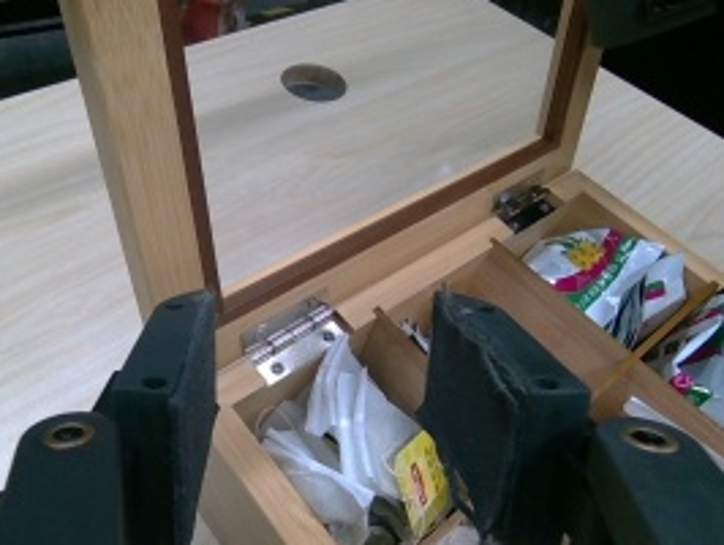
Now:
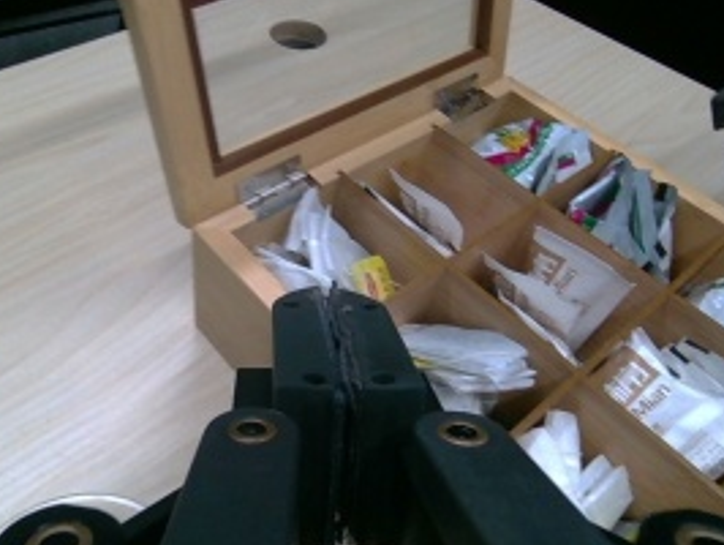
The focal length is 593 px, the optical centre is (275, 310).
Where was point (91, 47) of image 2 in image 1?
[70, 88]
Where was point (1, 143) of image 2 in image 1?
out of view
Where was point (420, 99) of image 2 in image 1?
[477, 205]
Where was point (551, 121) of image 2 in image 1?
[633, 235]
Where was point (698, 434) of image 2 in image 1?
out of view
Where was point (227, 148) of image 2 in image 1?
[230, 282]
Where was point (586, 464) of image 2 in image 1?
out of view
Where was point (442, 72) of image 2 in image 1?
[505, 170]
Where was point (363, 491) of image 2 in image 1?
on the gripper
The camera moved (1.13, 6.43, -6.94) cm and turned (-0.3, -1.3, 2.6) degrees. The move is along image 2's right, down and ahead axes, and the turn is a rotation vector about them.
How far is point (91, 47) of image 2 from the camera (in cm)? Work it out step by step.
Same point in image 1: (70, 88)
Lens distortion: small
Corrected for the turn = (70, 88) rotated by (0.3, 1.3, -2.6) degrees = (75, 95)
Disparity in y = 95 - 47 = 48 px
Pixels from centre = 95 - 310 = -215 px
Depth = (focal length · move down - pixels from centre · move ahead) / disparity = (593 · 6.43 - (-215) · (-6.94)) / 48 = (3812.99 - 1492.1) / 48 = 2320.89 / 48 = 48.4 cm
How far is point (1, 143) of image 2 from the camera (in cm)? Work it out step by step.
Same point in image 1: out of view, so can't triangulate
Depth ≈ 39.6 cm
